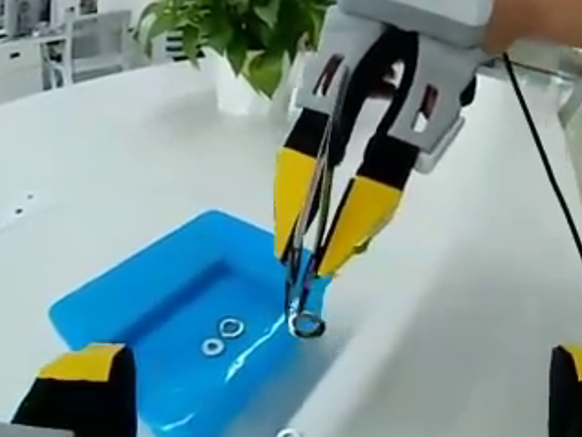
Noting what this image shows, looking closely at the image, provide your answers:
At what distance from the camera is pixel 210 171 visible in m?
0.503

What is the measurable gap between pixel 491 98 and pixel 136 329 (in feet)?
3.963

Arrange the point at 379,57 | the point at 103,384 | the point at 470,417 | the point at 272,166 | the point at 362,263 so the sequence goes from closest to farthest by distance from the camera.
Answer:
the point at 103,384 → the point at 379,57 → the point at 470,417 → the point at 362,263 → the point at 272,166

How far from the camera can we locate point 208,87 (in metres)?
0.903

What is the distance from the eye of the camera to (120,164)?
1.667ft

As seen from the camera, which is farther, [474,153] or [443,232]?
[474,153]

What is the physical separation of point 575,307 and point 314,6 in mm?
560

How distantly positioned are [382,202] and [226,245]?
7.63 inches

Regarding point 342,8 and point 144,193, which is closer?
point 342,8

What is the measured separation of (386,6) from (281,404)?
23.6 cm

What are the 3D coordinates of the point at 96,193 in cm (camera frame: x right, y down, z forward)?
(-24.0, -2.5, 43.4)

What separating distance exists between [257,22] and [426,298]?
0.484 meters

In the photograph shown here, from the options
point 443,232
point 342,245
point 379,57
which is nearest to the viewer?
point 342,245

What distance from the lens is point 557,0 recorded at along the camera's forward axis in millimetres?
187

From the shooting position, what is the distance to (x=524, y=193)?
500 mm

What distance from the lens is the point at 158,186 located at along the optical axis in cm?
46.2

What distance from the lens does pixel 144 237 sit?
37.0 centimetres

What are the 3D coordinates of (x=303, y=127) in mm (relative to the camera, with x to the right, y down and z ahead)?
(6, -42, 175)

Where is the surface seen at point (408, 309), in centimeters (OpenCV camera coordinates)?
(9.6, 7.7, 30.7)

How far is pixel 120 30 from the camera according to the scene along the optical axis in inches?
88.84

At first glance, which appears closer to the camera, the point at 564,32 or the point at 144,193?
the point at 564,32

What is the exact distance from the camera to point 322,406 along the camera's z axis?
229 millimetres

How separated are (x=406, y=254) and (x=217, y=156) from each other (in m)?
0.308
